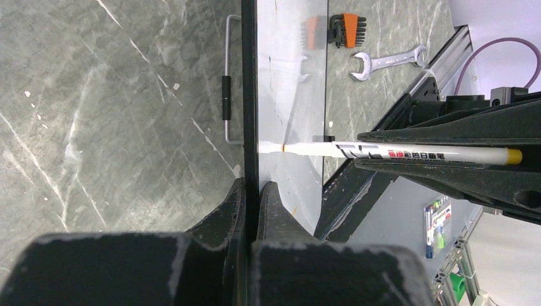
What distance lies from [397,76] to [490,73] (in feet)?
1.16

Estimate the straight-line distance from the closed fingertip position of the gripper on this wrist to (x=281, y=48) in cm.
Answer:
8.4

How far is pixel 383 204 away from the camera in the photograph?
0.55 meters

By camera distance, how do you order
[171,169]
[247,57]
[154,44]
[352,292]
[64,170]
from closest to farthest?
[352,292] → [247,57] → [64,170] → [154,44] → [171,169]

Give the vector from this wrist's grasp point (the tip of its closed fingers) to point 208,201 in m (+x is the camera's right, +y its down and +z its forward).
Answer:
(-0.070, 0.040, 0.191)

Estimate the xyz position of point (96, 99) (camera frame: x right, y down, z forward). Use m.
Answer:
(-0.166, -0.053, 0.261)

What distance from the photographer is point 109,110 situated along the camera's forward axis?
0.882ft

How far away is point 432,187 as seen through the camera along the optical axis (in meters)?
0.17

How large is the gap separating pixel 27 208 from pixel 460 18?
842 millimetres

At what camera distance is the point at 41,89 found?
23.9 centimetres

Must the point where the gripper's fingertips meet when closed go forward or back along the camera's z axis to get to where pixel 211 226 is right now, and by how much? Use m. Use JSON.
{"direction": "back", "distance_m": 0.064}

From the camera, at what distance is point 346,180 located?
0.47 meters

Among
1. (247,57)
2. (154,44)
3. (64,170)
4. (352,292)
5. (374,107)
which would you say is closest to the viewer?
(352,292)

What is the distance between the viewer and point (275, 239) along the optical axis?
75 millimetres

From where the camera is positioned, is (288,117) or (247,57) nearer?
(247,57)

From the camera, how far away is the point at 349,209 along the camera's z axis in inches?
19.22

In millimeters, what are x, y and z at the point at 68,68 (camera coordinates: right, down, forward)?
(-182, -78, 247)

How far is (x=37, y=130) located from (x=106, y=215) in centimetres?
10.0

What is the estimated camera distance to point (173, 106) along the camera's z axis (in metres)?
0.30

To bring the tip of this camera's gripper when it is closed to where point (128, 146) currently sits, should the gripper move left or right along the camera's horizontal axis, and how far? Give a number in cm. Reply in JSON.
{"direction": "left", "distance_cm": 14.0}

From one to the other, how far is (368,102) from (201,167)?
317 millimetres

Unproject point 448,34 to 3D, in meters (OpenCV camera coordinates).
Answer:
(0.395, -0.267, 0.602)

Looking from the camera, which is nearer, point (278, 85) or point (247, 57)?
point (247, 57)

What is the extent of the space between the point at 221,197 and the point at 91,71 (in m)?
0.19

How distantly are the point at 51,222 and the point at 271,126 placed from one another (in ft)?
0.80

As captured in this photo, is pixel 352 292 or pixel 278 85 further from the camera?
pixel 278 85

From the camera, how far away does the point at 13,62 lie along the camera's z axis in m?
0.23
